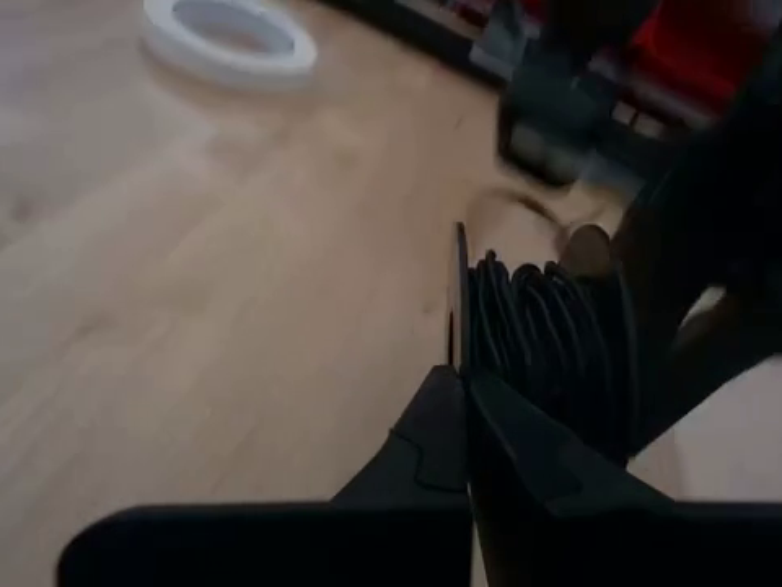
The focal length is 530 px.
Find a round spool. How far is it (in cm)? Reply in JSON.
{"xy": [274, 67], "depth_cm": 33.8}
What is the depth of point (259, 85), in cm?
33.8
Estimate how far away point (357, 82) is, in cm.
41.9
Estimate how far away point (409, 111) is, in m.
0.42
